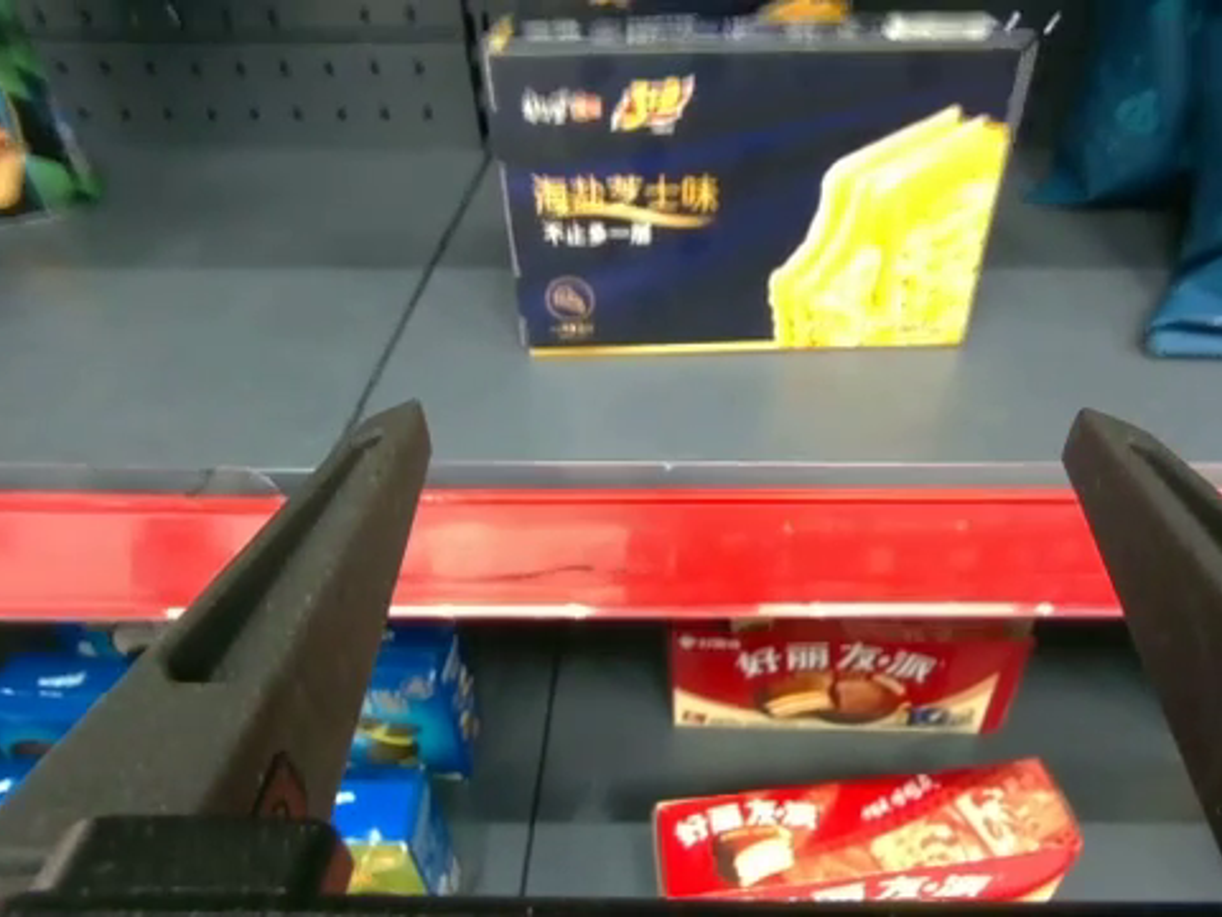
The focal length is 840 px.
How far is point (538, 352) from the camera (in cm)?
30.8
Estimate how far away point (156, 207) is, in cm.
41.1
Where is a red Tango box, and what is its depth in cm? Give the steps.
Pixel: (961, 836)
Edges: (655, 830), (1078, 830)
Size in the image = 1078 − 655 = 423 px
Real size ≈ 25.5 cm
Distance = focal length × real size / size in the image = 840 × 25.5 / 423 = 50.6 cm
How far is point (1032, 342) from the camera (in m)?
0.321
